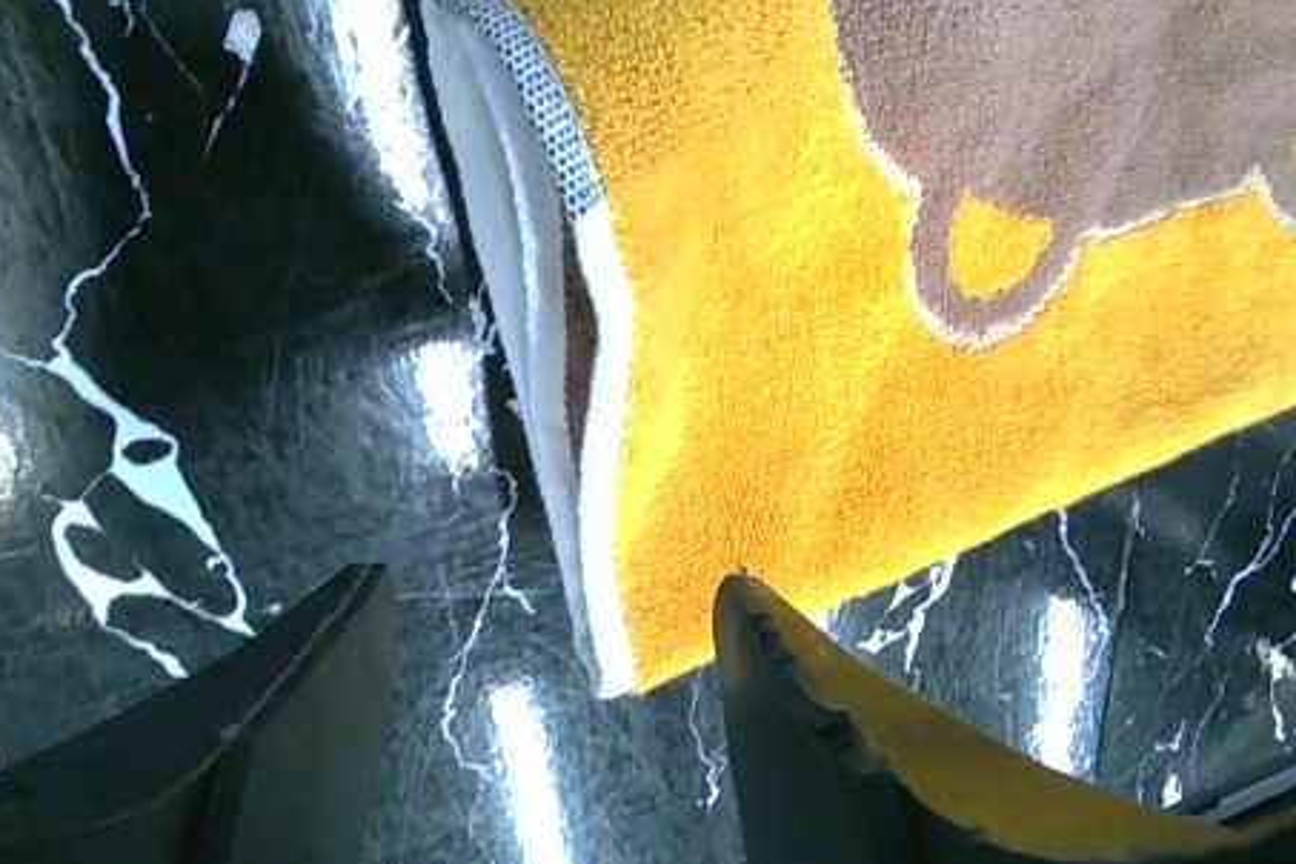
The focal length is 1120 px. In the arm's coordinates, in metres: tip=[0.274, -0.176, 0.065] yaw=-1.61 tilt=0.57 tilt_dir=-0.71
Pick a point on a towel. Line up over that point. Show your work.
Towel: pixel (936, 161)
Where the gripper would land: (440, 445)
Gap right in the image ≈ 0.077 m
Gap up in the image ≈ 0.049 m
Image right, in the arm's axes = (cos(yaw), sin(yaw)) = (cos(-1.61), sin(-1.61)) = (-0.039, -0.999)
Image up, in the arm's axes = (-sin(yaw), cos(yaw)) = (0.999, -0.039)
Move = gap right × image right + gap up × image up = 0.077 × (-0.039, -0.999) + 0.049 × (0.999, -0.039) = (0.046, -0.079) m
Goal = tip + move = (0.274, -0.176) + (0.046, -0.079) = (0.320, -0.255) m
Distance to move = √(0.046² + (-0.079)²) = 0.091 m
Lined up before the move (within 0.02 m)? 0.091 ≥ 0.02, so no
